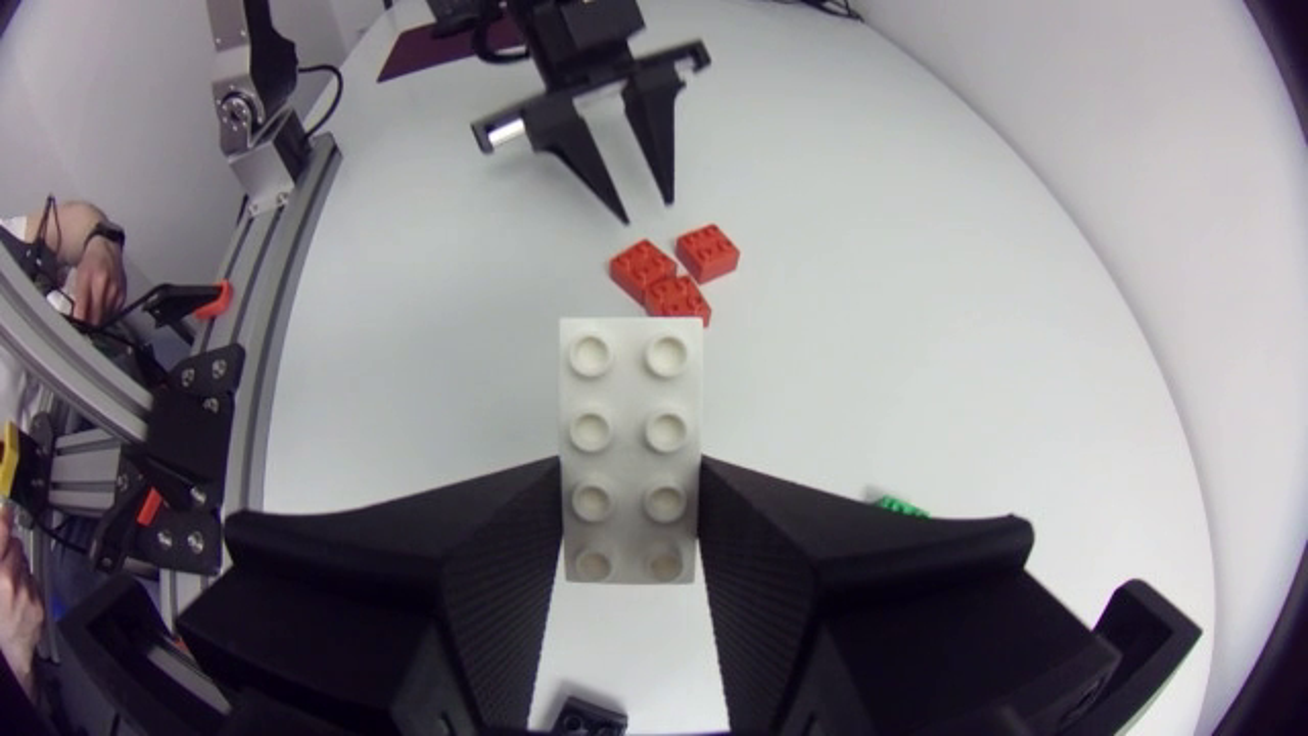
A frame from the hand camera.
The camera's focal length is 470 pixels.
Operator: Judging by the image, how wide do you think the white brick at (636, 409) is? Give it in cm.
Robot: around 3.3 centimetres
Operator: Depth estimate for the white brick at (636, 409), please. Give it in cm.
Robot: around 10.5 centimetres
